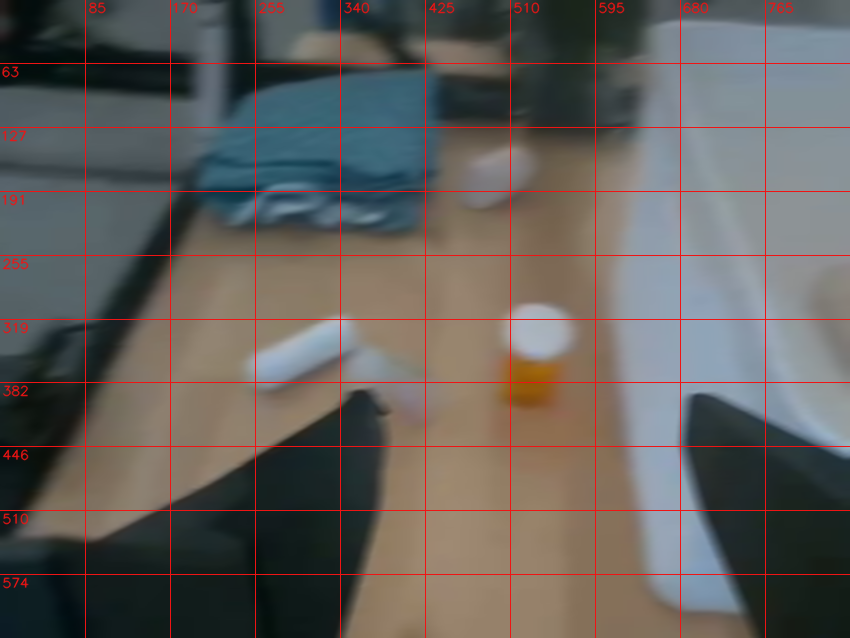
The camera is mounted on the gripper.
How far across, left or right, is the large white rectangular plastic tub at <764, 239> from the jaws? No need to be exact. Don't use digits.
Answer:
right by twenty centimetres
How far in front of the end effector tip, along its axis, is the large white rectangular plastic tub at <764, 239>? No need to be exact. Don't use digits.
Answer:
thirty-six centimetres
